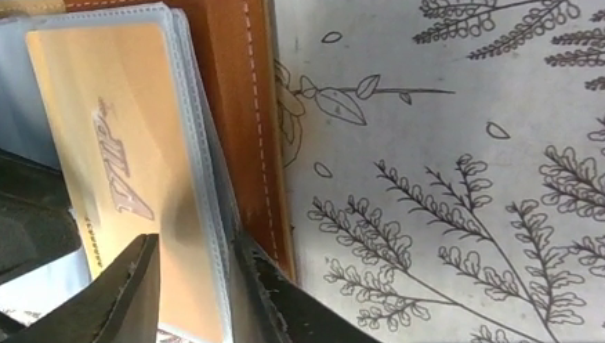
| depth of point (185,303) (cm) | 16.4 |
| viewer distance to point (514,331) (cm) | 13.0 |
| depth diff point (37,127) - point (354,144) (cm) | 3.6 |
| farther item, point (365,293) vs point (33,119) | point (33,119) |
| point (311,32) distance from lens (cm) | 12.5 |
